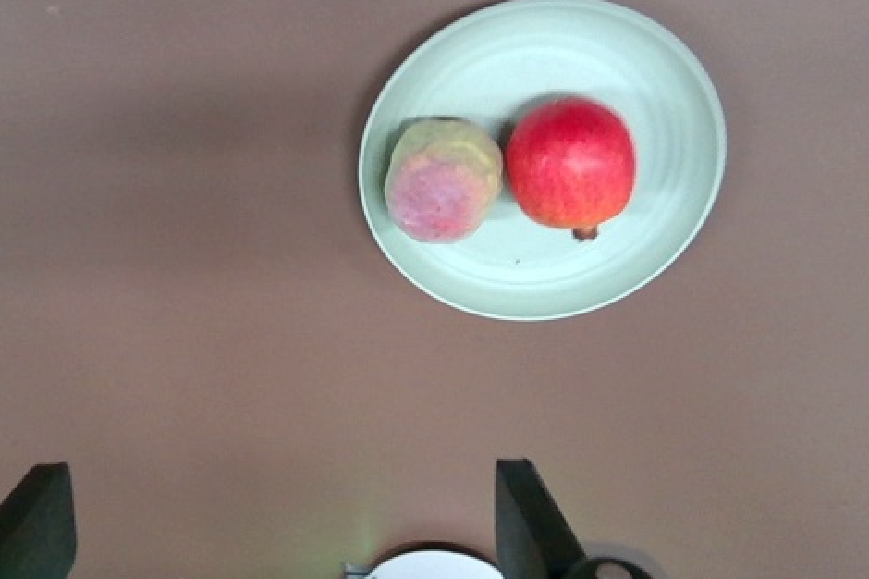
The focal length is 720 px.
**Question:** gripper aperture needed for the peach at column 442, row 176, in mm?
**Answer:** 70 mm

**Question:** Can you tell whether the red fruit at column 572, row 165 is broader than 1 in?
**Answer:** yes

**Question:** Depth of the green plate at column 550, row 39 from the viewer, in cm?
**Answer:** 43.5 cm

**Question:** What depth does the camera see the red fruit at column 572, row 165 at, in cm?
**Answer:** 41.3 cm

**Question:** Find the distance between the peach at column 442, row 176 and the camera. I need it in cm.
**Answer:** 42.9 cm

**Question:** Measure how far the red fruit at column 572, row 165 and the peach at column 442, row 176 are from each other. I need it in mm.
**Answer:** 75 mm

